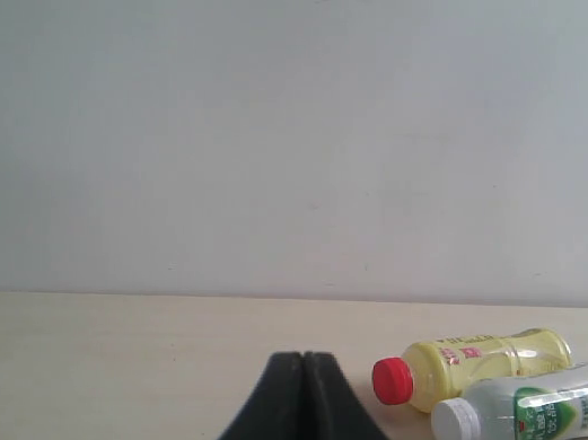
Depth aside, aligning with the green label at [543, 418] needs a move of 19.1 cm right and 21.3 cm down.
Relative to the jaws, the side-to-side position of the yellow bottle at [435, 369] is 11.6 cm right.
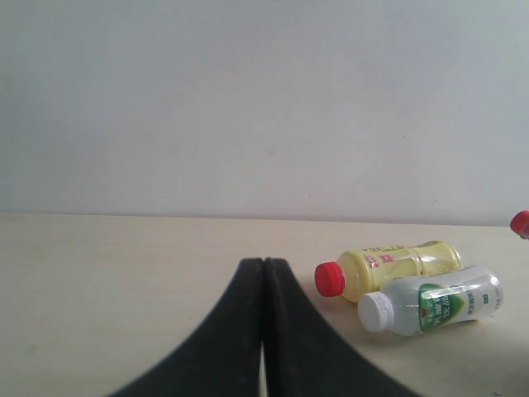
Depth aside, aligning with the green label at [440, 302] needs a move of 19.1 cm right and 20.9 cm down.
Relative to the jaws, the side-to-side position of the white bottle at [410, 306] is 15.5 cm right.
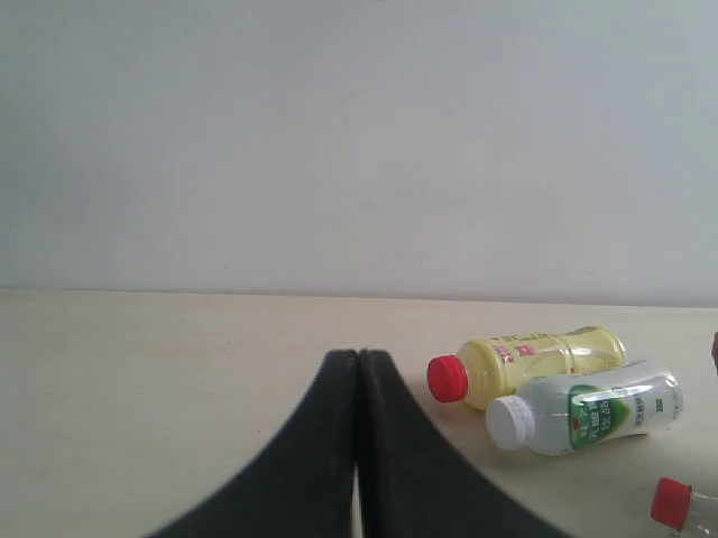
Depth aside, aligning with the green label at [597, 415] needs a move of 19.1 cm right and 21.3 cm down.
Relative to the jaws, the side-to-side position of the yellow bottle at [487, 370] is 11.4 cm right.
